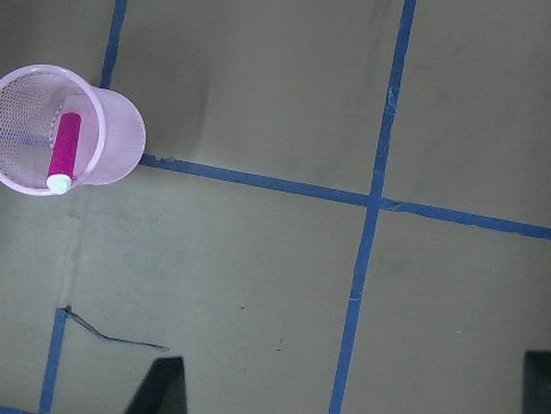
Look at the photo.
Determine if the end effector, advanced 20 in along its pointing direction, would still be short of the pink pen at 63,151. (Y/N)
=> N
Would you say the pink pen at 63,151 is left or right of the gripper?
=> Left
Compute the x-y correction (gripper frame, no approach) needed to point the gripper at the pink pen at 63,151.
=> Left by 7.2 in, up by 1.9 in
